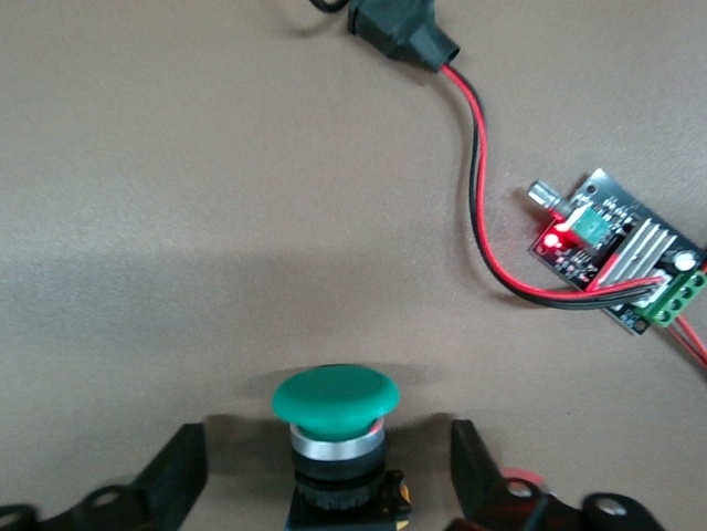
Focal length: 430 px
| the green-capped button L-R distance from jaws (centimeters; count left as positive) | -0.4 |
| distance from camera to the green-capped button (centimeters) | 12.3 |
